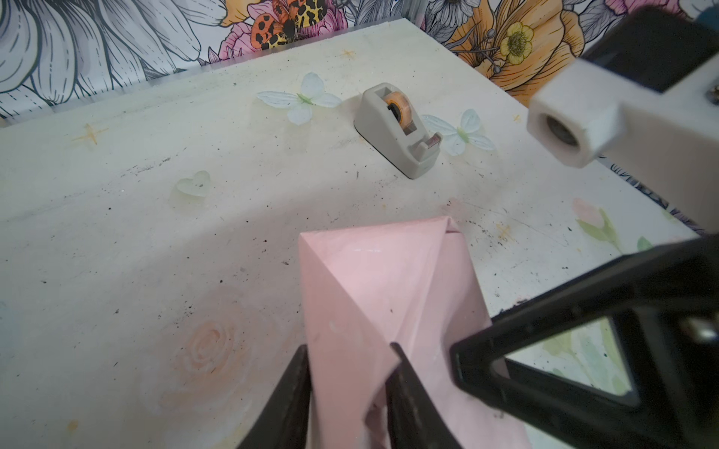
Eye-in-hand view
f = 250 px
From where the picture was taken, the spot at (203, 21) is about 36 cm away.
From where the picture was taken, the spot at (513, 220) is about 32 cm away.
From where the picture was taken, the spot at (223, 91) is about 35 cm away.
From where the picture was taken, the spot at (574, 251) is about 31 cm away.
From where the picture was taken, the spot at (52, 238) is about 23 cm away.
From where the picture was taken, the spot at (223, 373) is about 20 cm away.
